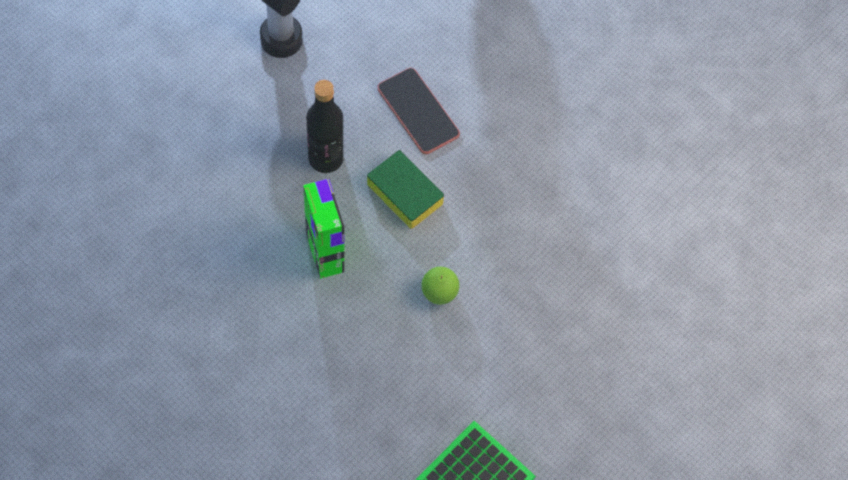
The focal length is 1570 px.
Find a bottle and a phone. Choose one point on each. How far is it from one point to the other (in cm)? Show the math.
Bottle: pixel (325, 130), depth ≈ 251.3 cm
Phone: pixel (418, 111), depth ≈ 269.2 cm
Offset across the image ≈ 15.5 cm
Depth offset = 269.2 − 251.3 = 17.9 cm
Total distance = √(offset across the image² + depth offset²) = √(15.5² + 17.9²) = 23.7 cm
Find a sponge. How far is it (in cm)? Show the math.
Position in the image: (405, 189)
Edge pixels: (380, 164), (429, 213)
Apparent size = √((429 − 380)² + (213 − 164)²) = 69 px
Actual size ≈ 11.9 cm
Distance = focal length × actual size ÷ apparent size = 1570 × 11.9 ÷ 69 = 270.8 cm
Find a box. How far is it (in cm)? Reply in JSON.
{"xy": [324, 228], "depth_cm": 240.2}
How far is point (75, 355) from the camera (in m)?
2.487
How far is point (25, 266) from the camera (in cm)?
254.8
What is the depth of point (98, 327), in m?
2.509
